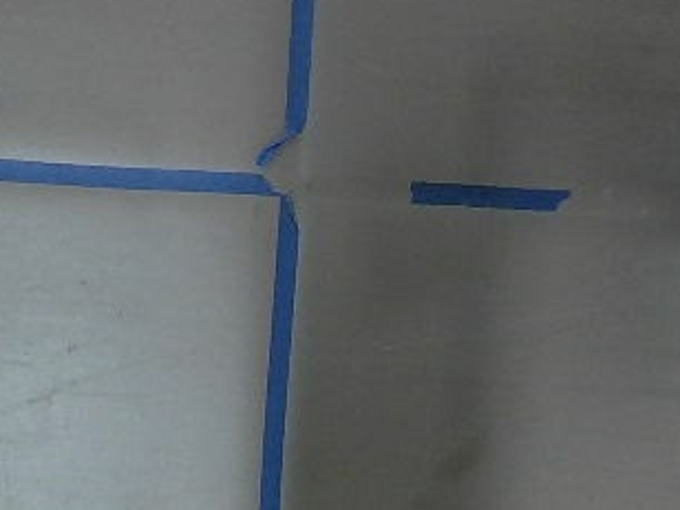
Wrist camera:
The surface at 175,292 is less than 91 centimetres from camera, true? Yes
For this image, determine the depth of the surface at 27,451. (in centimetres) The surface at 27,451 sits about 48 centimetres away.
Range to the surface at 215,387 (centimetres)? That's 49 centimetres.
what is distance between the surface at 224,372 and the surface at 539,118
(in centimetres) Best guess: 19 centimetres.
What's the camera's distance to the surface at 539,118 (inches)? Around 19 inches.
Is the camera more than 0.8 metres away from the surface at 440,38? No
